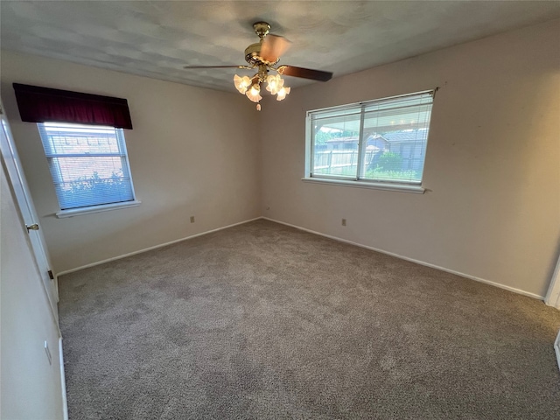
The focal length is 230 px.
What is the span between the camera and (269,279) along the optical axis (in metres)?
2.60

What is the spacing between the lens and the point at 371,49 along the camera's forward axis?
231 cm

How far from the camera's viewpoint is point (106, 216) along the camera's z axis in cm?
302

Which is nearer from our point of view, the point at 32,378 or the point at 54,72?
the point at 32,378

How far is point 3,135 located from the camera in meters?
1.83

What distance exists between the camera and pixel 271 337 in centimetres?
179

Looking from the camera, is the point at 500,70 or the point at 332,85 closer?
the point at 500,70

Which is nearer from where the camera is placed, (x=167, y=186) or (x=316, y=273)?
(x=316, y=273)

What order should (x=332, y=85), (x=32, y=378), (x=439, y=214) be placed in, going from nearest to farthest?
(x=32, y=378), (x=439, y=214), (x=332, y=85)

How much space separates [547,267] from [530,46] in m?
1.99

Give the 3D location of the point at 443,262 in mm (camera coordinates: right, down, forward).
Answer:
(1966, 638, 2729)

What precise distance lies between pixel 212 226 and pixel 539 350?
412 centimetres

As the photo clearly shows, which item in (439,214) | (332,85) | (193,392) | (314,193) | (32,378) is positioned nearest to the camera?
(32,378)

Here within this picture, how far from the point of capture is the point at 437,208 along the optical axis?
267 cm

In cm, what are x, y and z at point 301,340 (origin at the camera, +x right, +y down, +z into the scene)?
(17, 102, 176)

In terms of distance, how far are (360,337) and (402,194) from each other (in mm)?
1891

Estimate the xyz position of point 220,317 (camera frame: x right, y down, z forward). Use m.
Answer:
(-0.53, 0.96, 2.02)

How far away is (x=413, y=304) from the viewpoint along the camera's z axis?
2.14 meters

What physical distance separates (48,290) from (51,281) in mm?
514

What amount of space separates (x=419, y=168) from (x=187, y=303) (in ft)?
9.89

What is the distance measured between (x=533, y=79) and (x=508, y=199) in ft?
3.52

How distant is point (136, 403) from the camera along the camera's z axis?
1329 mm

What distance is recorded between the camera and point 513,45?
6.59 feet
